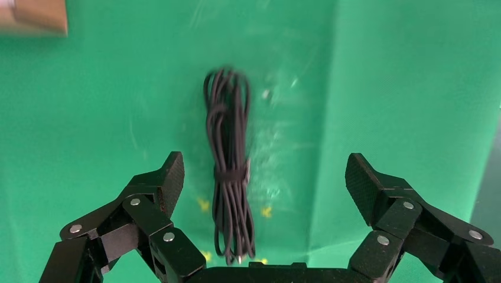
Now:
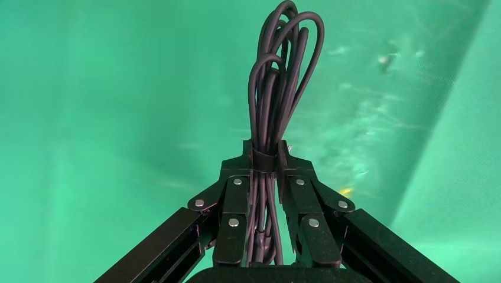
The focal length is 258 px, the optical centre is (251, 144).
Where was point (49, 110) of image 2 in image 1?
out of view
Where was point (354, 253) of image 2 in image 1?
on the gripper
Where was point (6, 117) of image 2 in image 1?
out of view
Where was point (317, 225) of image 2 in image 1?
on the gripper
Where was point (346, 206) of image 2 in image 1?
on the gripper
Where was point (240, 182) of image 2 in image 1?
on the gripper
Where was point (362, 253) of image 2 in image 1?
on the gripper
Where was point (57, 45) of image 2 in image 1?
out of view
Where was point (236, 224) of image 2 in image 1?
on the gripper
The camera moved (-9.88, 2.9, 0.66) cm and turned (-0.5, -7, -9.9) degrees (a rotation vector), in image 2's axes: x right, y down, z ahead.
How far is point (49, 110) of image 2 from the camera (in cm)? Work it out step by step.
Same point in image 1: out of view, so can't triangulate
Estimated depth ≈ 19.3 cm
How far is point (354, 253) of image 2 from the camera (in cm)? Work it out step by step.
Same point in image 1: it moves with the camera, so can't triangulate
Estimated depth ≈ 9.7 cm
